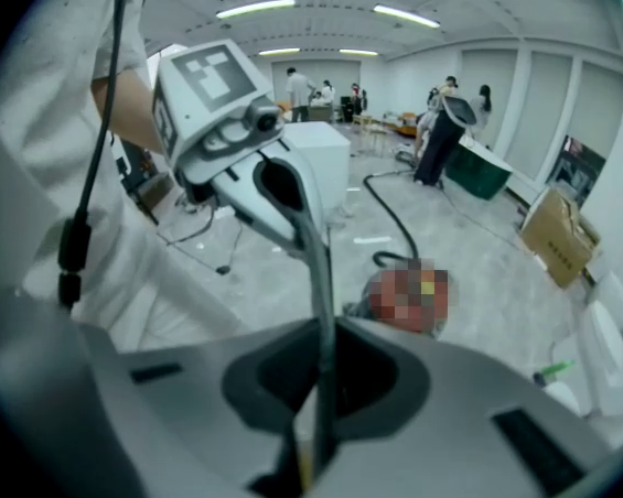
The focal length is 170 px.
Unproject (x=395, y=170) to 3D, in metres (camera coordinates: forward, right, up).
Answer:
(2.047, 1.193, 1.132)

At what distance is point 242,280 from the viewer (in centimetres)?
107.2

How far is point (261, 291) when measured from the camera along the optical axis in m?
1.01

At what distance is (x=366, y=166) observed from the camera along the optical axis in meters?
2.15

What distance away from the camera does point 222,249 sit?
127.5 cm

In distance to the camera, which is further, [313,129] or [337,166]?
[313,129]

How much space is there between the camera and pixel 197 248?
4.279 feet

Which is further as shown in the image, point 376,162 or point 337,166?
point 376,162

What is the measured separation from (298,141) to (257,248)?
0.94 meters

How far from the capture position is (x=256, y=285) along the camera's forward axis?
1037mm

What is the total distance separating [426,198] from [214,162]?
199.6 cm

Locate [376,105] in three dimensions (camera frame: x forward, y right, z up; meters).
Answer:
(4.326, 2.172, 5.033)

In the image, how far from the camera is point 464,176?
156.9 centimetres

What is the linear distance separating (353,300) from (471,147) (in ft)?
8.21

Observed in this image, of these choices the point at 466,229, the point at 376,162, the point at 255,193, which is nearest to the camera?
the point at 255,193

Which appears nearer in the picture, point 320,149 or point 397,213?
point 320,149

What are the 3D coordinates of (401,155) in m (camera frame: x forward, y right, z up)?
(2.230, 1.459, 1.522)

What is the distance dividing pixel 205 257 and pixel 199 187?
1336mm

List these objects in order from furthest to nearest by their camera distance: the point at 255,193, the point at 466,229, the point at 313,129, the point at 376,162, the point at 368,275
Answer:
the point at 376,162
the point at 313,129
the point at 466,229
the point at 368,275
the point at 255,193

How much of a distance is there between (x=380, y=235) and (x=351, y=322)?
124.8cm

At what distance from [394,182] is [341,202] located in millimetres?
876

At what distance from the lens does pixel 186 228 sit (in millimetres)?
1514

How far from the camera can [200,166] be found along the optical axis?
0.375 ft
